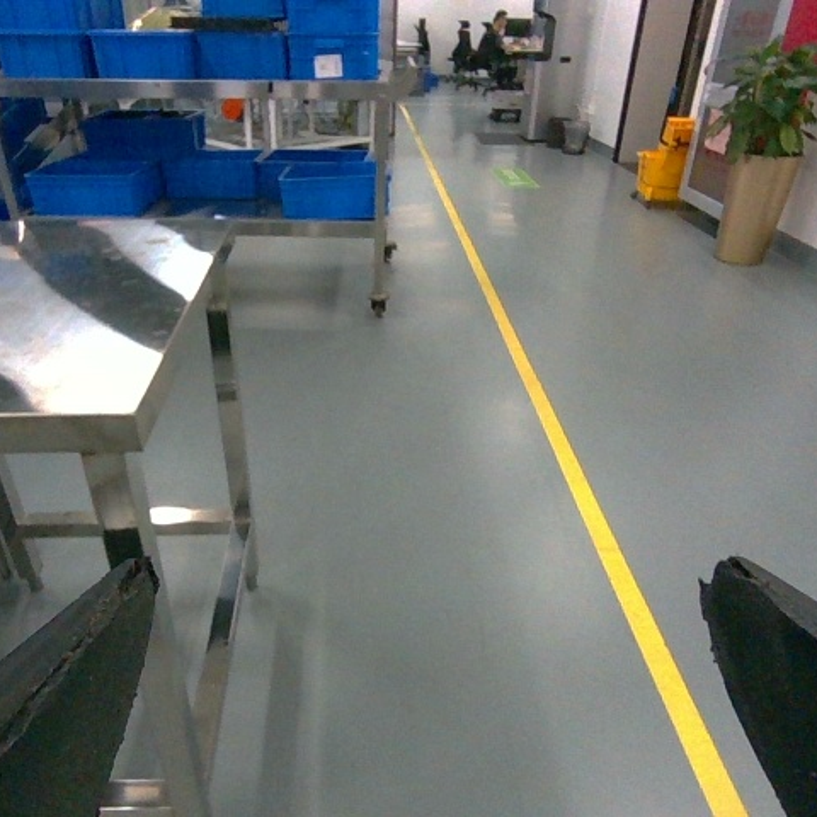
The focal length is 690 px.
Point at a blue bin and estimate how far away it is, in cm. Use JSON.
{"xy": [130, 55], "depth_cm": 243.7}
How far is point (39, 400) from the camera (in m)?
0.577
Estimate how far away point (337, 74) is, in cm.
253.9
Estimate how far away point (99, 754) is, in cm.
8.4
